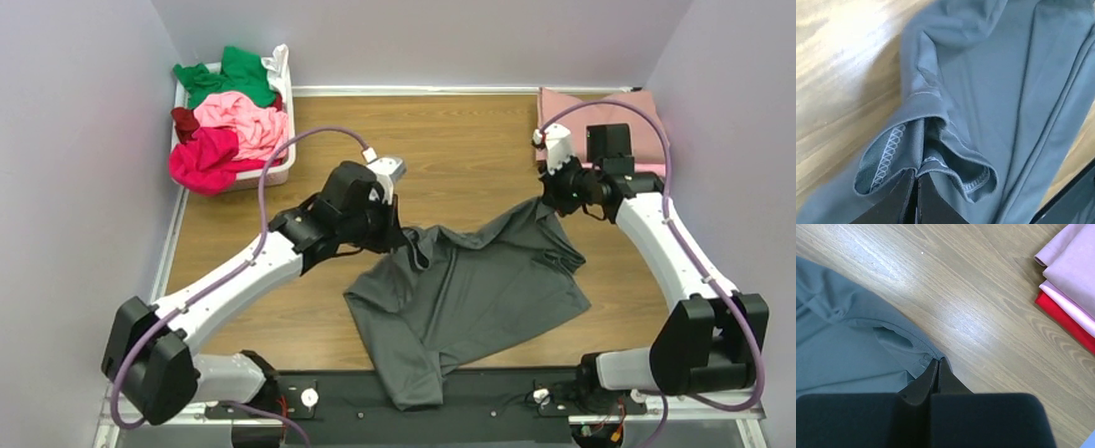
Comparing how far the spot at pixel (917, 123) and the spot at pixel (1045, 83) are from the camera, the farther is the spot at pixel (1045, 83).
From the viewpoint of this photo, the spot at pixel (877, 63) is 30.2 cm away.
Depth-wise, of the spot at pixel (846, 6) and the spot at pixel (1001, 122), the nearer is the spot at pixel (846, 6).
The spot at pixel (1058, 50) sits 40.2 cm from the camera.
